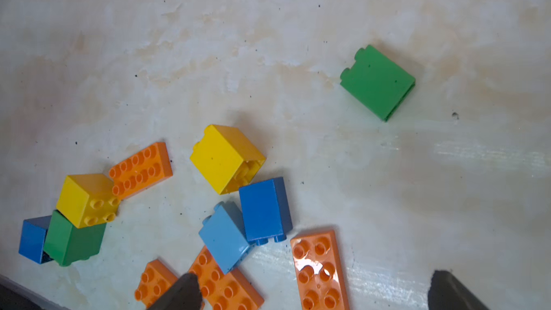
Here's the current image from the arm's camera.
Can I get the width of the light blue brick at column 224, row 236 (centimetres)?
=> 3.6 centimetres
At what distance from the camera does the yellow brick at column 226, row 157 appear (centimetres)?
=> I'd estimate 19.7 centimetres.
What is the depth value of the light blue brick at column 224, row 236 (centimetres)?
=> It's about 21.2 centimetres away.
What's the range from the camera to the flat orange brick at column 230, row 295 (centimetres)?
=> 21.2 centimetres from the camera.
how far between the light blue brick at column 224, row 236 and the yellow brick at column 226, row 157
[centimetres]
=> ~6.1 centimetres
